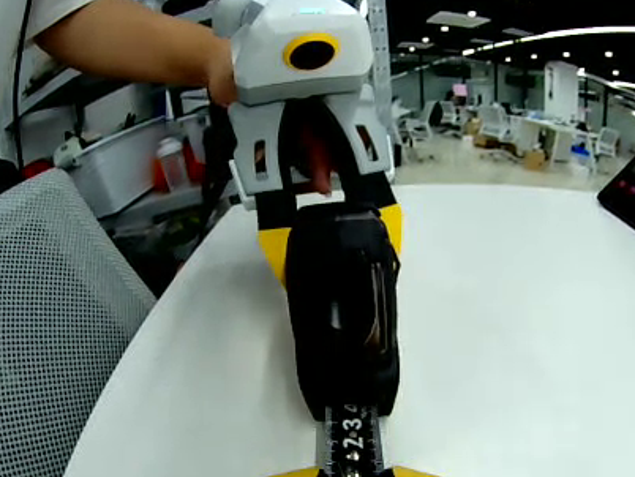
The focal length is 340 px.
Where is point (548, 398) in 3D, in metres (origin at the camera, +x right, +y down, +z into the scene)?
(0.118, 0.078, 0.126)

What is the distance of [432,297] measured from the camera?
22.9 centimetres

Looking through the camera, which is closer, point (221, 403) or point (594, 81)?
point (221, 403)

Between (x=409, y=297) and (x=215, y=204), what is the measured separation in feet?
3.28

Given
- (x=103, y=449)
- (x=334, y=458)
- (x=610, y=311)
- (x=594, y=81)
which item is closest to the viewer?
(x=334, y=458)

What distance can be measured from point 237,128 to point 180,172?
100.9 cm

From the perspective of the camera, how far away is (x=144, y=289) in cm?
29.2

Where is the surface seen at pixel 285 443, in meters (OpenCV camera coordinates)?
(-0.017, 0.092, 0.132)

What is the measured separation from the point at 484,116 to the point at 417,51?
72.44 inches

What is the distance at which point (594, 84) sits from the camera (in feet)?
12.37

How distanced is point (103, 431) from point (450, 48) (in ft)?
21.05

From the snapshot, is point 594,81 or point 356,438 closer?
point 356,438

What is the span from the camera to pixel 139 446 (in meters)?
0.13

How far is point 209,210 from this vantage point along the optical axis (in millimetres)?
1118

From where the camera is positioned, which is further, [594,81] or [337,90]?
[594,81]

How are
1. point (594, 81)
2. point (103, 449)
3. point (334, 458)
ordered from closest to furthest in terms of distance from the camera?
point (334, 458), point (103, 449), point (594, 81)

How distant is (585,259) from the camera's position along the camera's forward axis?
24.9cm

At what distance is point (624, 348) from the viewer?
14.0 cm

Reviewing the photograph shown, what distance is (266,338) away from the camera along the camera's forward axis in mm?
211

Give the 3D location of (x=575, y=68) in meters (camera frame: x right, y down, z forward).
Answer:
(4.046, -3.144, 3.817)

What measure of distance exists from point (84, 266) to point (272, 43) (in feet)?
0.75

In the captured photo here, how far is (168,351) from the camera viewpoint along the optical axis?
0.21 metres

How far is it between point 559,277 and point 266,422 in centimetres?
25.4
